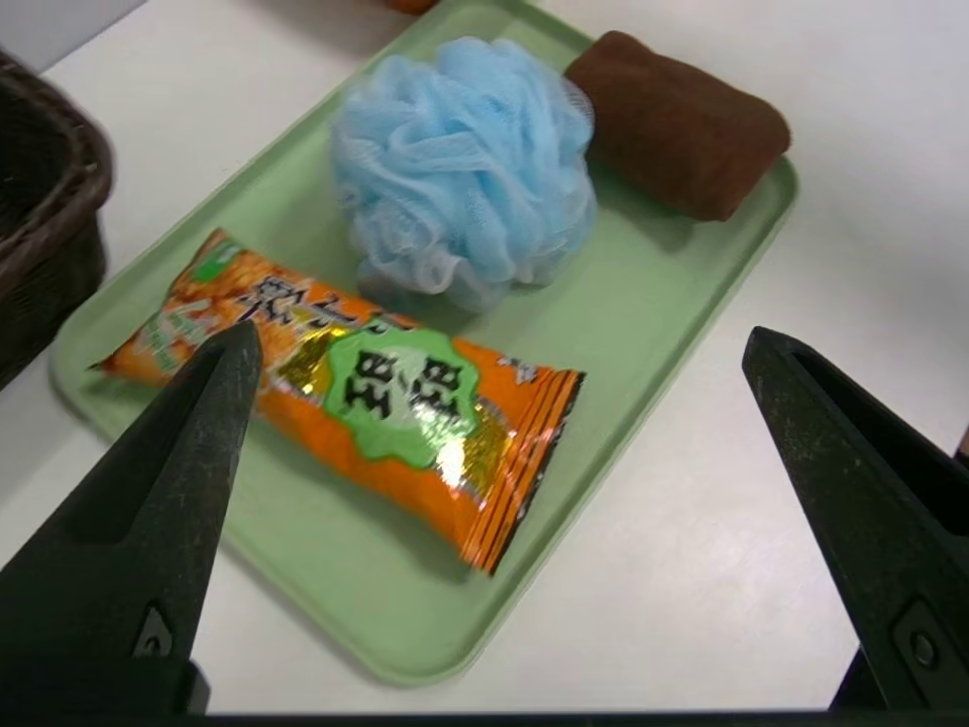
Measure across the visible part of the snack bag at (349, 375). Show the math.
Actual size ≈ 19.9 cm
Endpoints: (174, 283), (541, 476)
Apparent size = √((541 − 174)² + (476 − 283)²) = 415 px
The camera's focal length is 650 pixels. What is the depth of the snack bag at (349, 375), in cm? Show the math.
Distance from the camera = focal length × actual size ÷ apparent size = 650 × 19.9 ÷ 415 = 31.2 cm
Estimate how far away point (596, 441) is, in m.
0.339
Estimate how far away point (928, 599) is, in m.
0.075
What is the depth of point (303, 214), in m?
0.389
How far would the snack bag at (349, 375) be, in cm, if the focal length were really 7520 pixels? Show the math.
Distance from the camera = focal length × actual size ÷ apparent size = 7520 × 19.9 ÷ 415 = 360.6 cm
